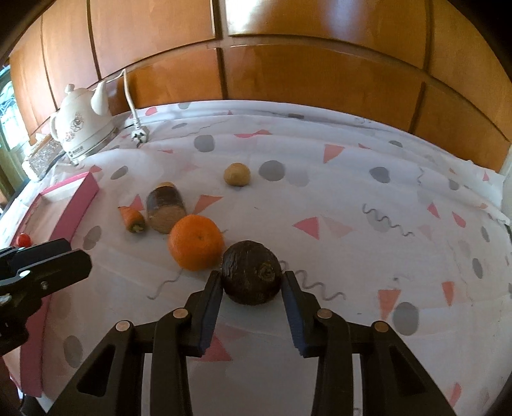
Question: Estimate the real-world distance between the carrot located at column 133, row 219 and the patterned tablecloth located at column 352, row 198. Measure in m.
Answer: about 0.216 m

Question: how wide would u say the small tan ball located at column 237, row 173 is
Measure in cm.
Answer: about 2.8 cm

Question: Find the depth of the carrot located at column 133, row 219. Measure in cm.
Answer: about 15.5 cm

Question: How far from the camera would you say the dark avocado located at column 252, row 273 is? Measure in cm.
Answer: about 11.1 cm

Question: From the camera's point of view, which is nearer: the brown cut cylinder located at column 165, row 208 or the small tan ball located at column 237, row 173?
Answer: the brown cut cylinder

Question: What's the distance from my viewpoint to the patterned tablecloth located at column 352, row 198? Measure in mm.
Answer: about 187 mm

